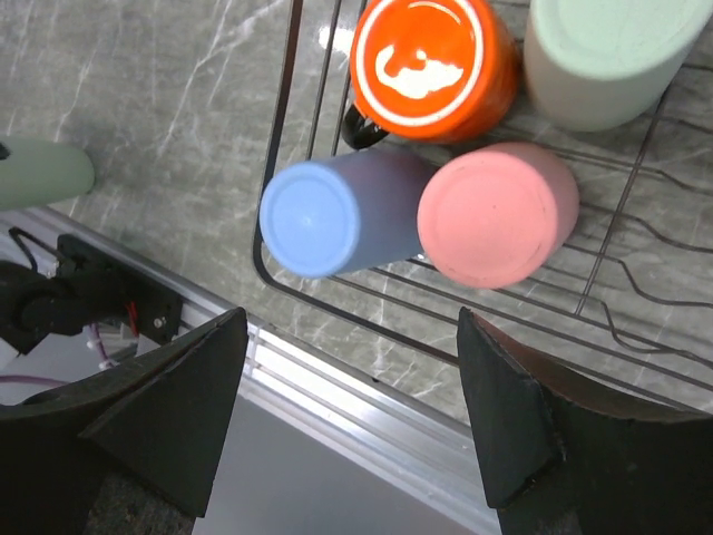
Prompt: Euclidean distance to the gripper's fingertips: which is smaller, that of the blue cup near <338, 214> or that of the rack near <617, 305>? Name the object.
(A) the blue cup
(B) the rack
Response: A

Prompt: In this photo, is the pale green round tumbler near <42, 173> on the left or the right side of the gripper?
(A) left
(B) right
Response: A

Prompt: Which lateral direction should the end effector move to get clear of the pink cup near <498, 208>?
(A) left
(B) right
Response: A

Prompt: Quick check: is the orange mug within 80 mm of the fingertips on the gripper, as the crow flies?
(A) No
(B) Yes
Response: A

Prompt: Which vertical direction in the frame gets the rack near <617, 305> over to the pink cup near <498, 208>?
(A) up
(B) down
Response: A

Prompt: Considering only the image's vertical axis, to reach the pale green round tumbler, which way does the rack near <617, 305> need to move?
(A) up
(B) down
Response: A

